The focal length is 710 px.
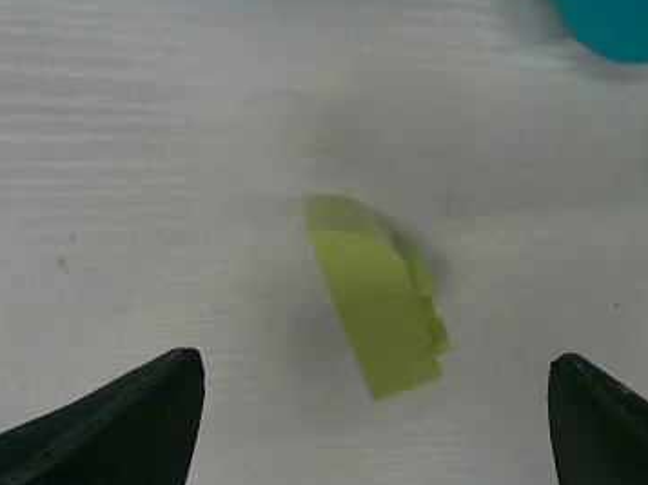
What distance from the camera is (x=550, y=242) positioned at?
0.20 m

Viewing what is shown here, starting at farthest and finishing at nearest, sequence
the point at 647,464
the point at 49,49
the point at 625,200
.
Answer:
1. the point at 625,200
2. the point at 49,49
3. the point at 647,464

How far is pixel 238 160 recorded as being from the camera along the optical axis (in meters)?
0.18

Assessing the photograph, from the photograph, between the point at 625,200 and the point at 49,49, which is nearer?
the point at 49,49

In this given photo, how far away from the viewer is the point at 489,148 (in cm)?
18.7

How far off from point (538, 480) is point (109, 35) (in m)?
0.18

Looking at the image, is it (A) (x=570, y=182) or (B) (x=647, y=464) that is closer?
(B) (x=647, y=464)

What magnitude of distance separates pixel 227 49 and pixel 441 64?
5.3cm

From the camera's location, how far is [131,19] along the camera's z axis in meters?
0.17

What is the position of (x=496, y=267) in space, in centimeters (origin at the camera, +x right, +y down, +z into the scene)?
(4.9, 0.7, 19.9)

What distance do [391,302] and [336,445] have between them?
0.229 ft

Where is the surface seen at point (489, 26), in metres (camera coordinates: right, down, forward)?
(0.042, -0.054, 0.178)

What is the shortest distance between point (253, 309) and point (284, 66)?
0.215 feet

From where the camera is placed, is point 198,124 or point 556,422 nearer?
point 556,422

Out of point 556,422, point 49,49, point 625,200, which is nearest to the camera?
point 556,422

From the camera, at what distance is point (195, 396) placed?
148mm

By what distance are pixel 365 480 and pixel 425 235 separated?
0.269ft

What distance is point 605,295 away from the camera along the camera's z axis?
0.20m

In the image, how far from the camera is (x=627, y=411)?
0.333 ft

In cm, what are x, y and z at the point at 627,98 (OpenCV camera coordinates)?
(8.1, -3.9, 18.5)

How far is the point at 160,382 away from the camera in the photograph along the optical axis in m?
0.13

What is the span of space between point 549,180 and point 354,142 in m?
0.06

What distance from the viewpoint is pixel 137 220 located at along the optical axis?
0.617 ft
